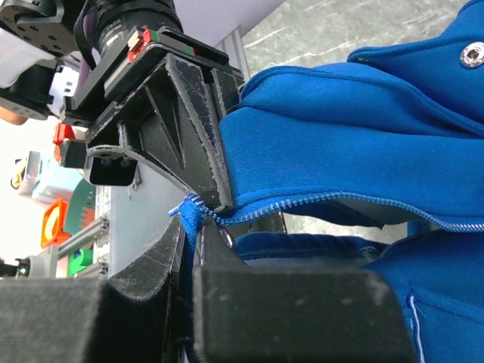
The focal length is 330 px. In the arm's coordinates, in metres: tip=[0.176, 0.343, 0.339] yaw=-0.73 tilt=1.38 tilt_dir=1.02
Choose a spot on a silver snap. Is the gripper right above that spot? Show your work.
Silver snap: pixel (474, 54)
Going straight down, the gripper lands at: (406, 286)
Gap right in the picture ≈ 0.118 m
Gap up in the picture ≈ 0.105 m
Picture right, in the arm's axes = (cos(yaw), sin(yaw)) = (cos(-0.73), sin(-0.73)) = (0.745, -0.667)
Picture up, in the arm's axes = (-sin(yaw), cos(yaw)) = (0.667, 0.745)
Move = gap right × picture right + gap up × picture up = 0.118 × (0.745, -0.667) + 0.105 × (0.667, 0.745) = (0.158, 0.000) m
Goal = tip + move = (0.176, 0.343) + (0.158, 0.000) = (0.334, 0.343) m
Length of the move = √(0.158² + 0.000²) = 0.158 m
Lined up (within 0.02 m)? 0.158 ≥ 0.02, so no
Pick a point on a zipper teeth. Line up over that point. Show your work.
Zipper teeth: pixel (292, 202)
Going straight down, the gripper lands at: (406, 286)
Gap right in the picture ≈ 0.034 m, ignoring height (the point only appears left of the landing spot because of the viewpoint)
Gap up in the picture ≈ 0.008 m
Picture right, in the arm's axes = (cos(yaw), sin(yaw)) = (cos(-0.73), sin(-0.73)) = (0.745, -0.667)
Picture up, in the arm's axes = (-sin(yaw), cos(yaw)) = (0.667, 0.745)
Move = gap right × picture right + gap up × picture up = 0.034 × (0.745, -0.667) + 0.008 × (0.667, 0.745) = (0.031, -0.017) m
Goal = tip + move = (0.176, 0.343) + (0.031, -0.017) = (0.207, 0.326) m
Length of the move = √(0.031² + (-0.017)²) = 0.035 m
Already lined up (within 0.02 m)? 0.035 ≥ 0.02, so no
